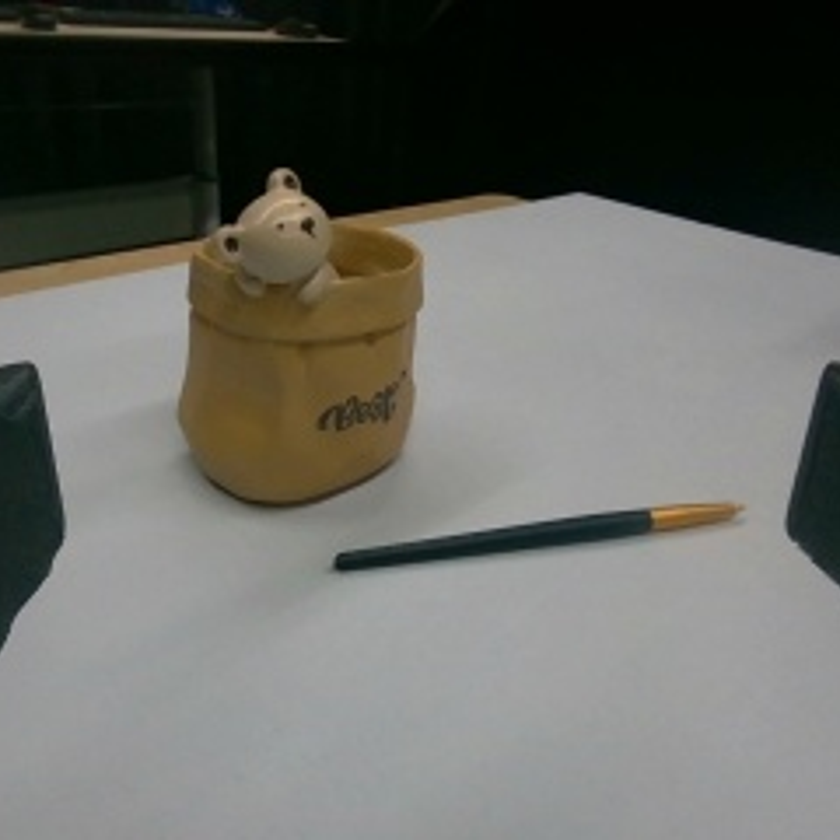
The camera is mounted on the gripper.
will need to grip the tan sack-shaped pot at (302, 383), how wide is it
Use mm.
It measures about 74 mm.
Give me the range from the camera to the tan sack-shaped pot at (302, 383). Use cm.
Roughly 23.7 cm from the viewpoint.
